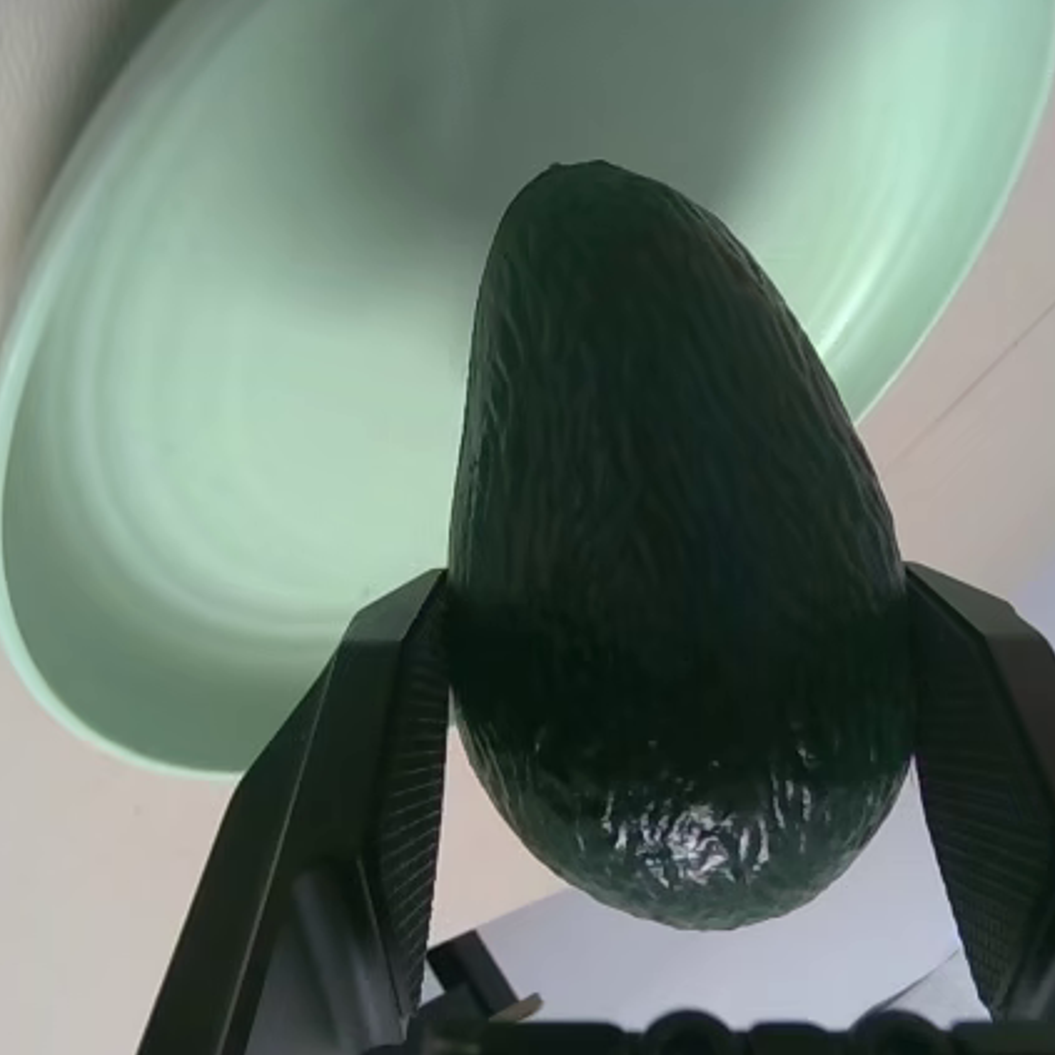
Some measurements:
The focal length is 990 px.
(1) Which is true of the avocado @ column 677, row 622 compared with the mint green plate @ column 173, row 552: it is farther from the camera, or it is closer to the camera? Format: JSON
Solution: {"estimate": "closer"}
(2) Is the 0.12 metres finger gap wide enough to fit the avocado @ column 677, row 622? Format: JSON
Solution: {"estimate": true}
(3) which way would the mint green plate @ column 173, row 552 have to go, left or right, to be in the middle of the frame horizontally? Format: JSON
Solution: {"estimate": "right"}
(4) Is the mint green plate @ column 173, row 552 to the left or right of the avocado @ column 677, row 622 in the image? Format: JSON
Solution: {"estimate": "left"}
